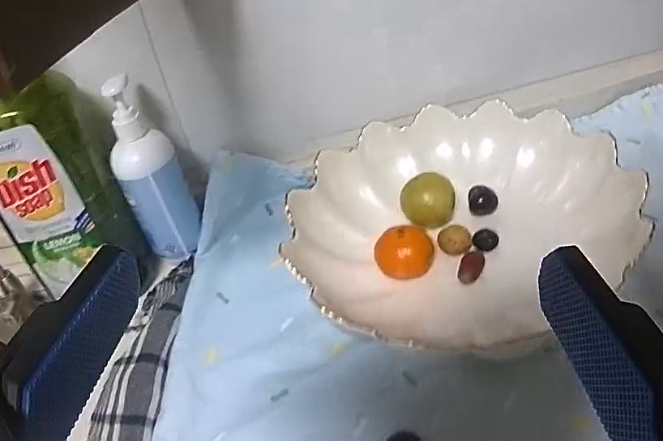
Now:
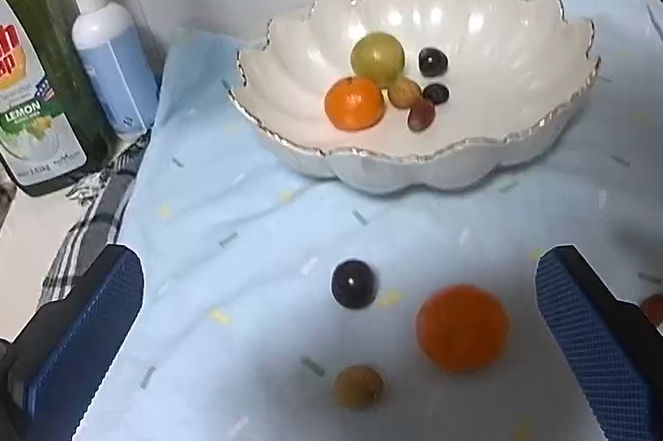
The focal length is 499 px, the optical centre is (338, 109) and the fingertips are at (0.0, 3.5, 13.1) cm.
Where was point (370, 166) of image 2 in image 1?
[419, 327]
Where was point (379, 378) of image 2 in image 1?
out of view
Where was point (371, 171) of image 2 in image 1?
[420, 332]
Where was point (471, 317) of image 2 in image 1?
out of view
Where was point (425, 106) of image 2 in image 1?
[475, 255]
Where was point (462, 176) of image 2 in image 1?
[509, 340]
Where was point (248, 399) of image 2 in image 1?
out of view
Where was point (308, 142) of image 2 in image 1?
[358, 299]
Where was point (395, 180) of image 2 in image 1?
[444, 341]
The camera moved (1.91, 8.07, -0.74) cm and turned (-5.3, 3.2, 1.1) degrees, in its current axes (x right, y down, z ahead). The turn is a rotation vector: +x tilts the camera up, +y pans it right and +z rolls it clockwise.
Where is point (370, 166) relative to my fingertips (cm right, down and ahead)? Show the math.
Match in image 1: (419, 327)
Lens distortion: too large to triangulate
Depth by eye ≈ 27.8 cm
Right of the camera = (x − centre x) × depth / focal length = (370 − 338) × 27.8 / 499 = 1.8 cm
Down from the camera = (y − centre y) × depth / focal length = (166 − 109) × 27.8 / 499 = 3.2 cm
From the fingertips = (right, down, depth) − fingertips = (1.8, 3.2, 27.8) − (0.0, 3.5, 13.1) = (1.8, -0.3, 14.7) cm
Between the fingers? no
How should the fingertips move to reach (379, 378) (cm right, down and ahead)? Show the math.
Match in image 1: out of view, so can't triangulate
Depth by eye ≈ 21.5 cm
Right of the camera ≈ 2.0 cm
Down from the camera ≈ 13.0 cm
From the fingertips = (right, down, depth) − fingertips = (2.0, 13.0, 21.5) − (0.0, 3.5, 13.1) = (2.0, 9.5, 8.4) cm
Between the fingers? no
